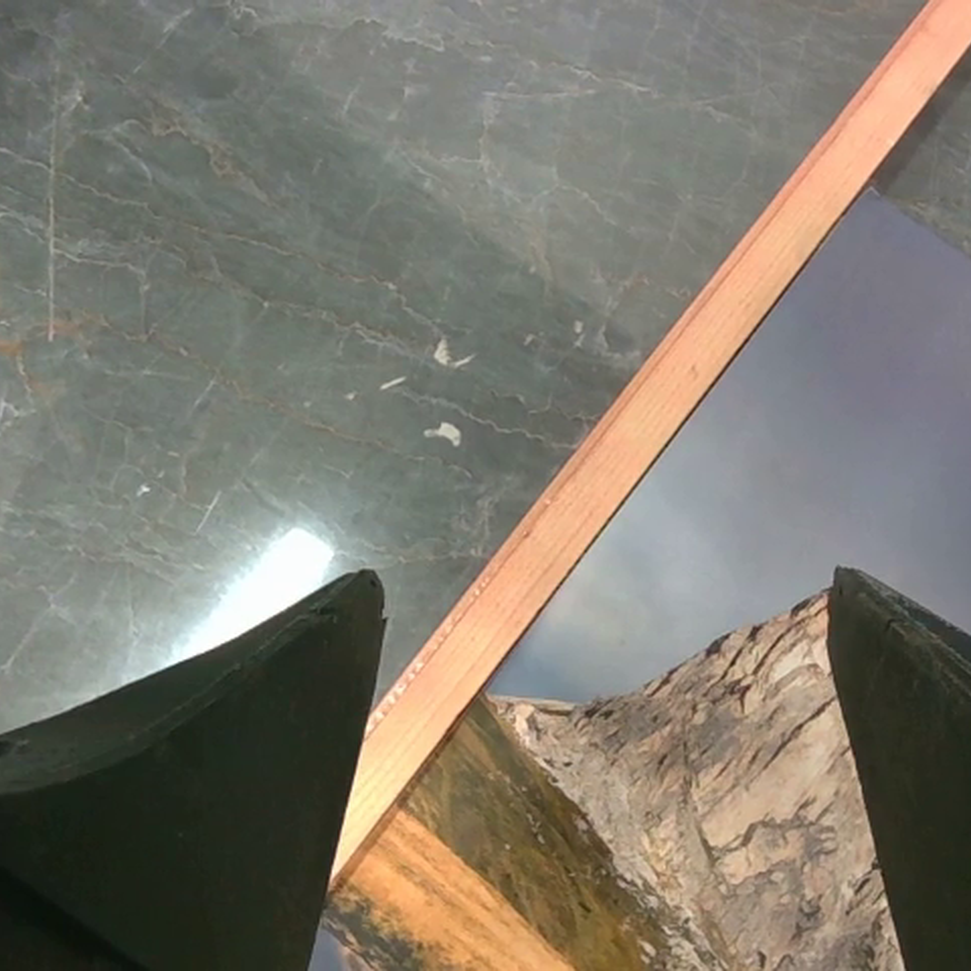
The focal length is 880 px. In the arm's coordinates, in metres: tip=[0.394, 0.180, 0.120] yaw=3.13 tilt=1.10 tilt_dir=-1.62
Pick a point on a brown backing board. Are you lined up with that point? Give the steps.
Brown backing board: at (450, 672)
Going straight down, the gripper lands at: (578, 624)
Error right in the image ≈ -0.035 m
Error up in the image ≈ -0.013 m
Image right, in the arm's axes = (cos(yaw), sin(yaw)) = (cos(3.13), sin(3.13)) = (-1.000, 0.012)
Image up, in the arm's axes = (-sin(yaw), cos(yaw)) = (-0.012, -1.000)
Move = error right × image right + error up × image up = -0.035 × (-1.000, 0.012) + (-0.013) × (-0.012, -1.000) = (0.035, 0.013) m
New position = tip + move = (0.394, 0.180) + (0.035, 0.013) = (0.429, 0.193) m
Length of the move = √(0.035² + 0.013²) = 0.037 m
Lined up (within 0.02 m)? 0.037 ≥ 0.02, so no
